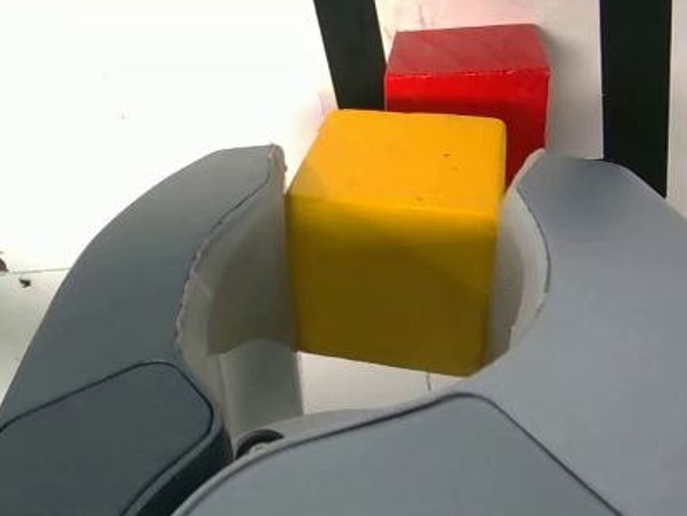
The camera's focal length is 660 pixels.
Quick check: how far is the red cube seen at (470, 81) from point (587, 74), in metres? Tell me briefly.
Roughly 0.055 m in a straight line.
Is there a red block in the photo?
Yes, there is a red block near the top.
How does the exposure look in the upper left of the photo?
Very bright and washed out
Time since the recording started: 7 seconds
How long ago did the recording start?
The recording started 7 seconds ago.
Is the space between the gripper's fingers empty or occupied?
It is occupied by a yellow block.
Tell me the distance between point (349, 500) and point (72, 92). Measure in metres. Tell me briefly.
The distance is about 0.206 m.
